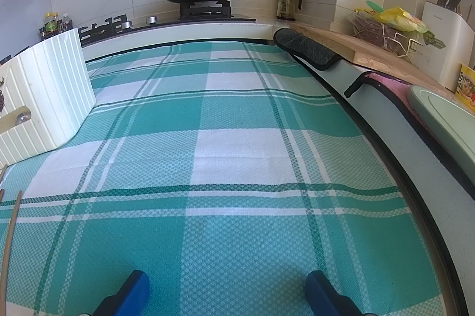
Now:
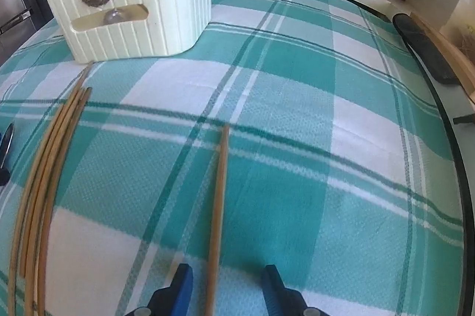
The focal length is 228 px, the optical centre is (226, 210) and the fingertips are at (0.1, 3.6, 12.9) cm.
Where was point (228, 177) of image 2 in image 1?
[91, 240]
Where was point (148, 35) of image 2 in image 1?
[37, 133]
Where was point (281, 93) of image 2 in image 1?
[143, 149]
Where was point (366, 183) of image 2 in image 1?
[236, 198]
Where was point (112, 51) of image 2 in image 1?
[17, 154]
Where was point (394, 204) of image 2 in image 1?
[281, 207]
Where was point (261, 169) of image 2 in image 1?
[118, 224]
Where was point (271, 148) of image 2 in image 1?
[129, 201]
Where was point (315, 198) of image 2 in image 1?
[172, 234]
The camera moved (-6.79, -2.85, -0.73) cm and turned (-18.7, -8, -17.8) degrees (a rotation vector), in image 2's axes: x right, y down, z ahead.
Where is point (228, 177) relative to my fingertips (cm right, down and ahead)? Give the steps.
Same point in image 1: (91, 240)
Lens distortion: too large to triangulate
Estimated depth ≈ 14.6 cm
Right of the camera = (x - centre x) × depth / focal length = (228 - 226) × 14.6 / 228 = 0.1 cm
Down from the camera = (y - centre y) × depth / focal length = (177 - 210) × 14.6 / 228 = -2.1 cm
Offset = (right, down, depth) - fingertips = (0.1, -2.1, 14.6) - (0.1, 3.6, 12.9) = (0.0, -5.7, 1.7) cm
Between the fingers? no
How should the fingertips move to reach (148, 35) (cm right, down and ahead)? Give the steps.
Same point in image 1: (37, 133)
Lens distortion: too large to triangulate
Estimated depth ≈ 16.3 cm
Right of the camera ≈ -7.5 cm
Down from the camera ≈ -16.9 cm
Offset = (right, down, depth) - fingertips = (-7.5, -16.9, 16.3) - (0.1, 3.6, 12.9) = (-7.6, -20.5, 3.4) cm
Between the fingers? no
